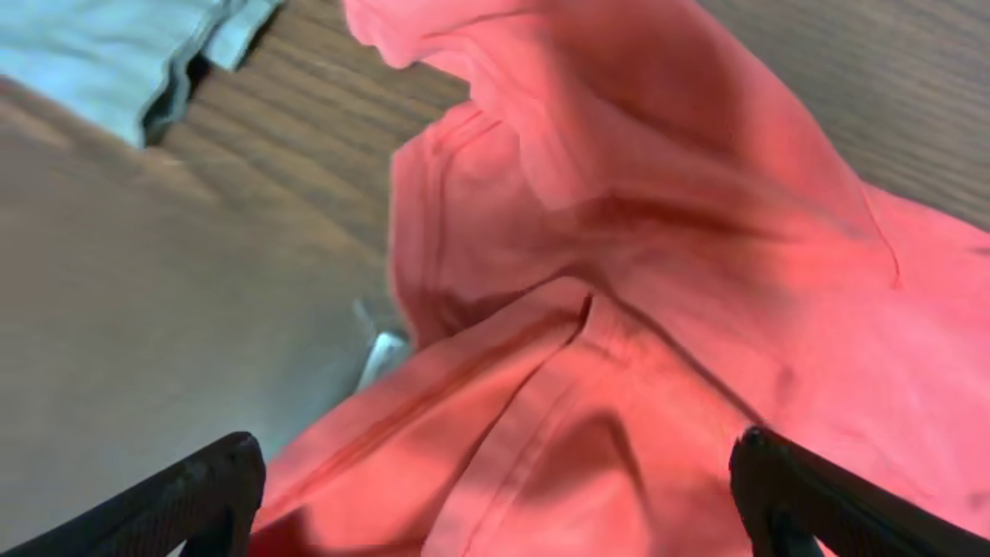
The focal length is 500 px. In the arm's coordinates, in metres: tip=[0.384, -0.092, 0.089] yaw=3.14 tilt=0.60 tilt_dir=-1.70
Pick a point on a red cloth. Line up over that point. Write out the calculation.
Red cloth: pixel (669, 287)
Spot straight below the gripper: (475, 407)
Offset right in the image ≈ 0.077 m
Offset up in the image ≈ 0.045 m
Image right, in the arm's axes = (cos(yaw), sin(yaw)) = (cos(3.14), sin(3.14)) = (-1.000, 0.002)
Image up, in the arm's axes = (-sin(yaw), cos(yaw)) = (-0.002, -1.000)
Move = offset right × image right + offset up × image up = 0.077 × (-1.000, 0.002) + 0.045 × (-0.002, -1.000) = (-0.077, -0.045) m
Target = tip + move = (0.384, -0.092) + (-0.077, -0.045) = (0.307, -0.137) m
Length of the move = √((-0.077)² + (-0.045)²) = 0.089 m
Already lined up (within 0.02 m)? 0.089 ≥ 0.02, so no
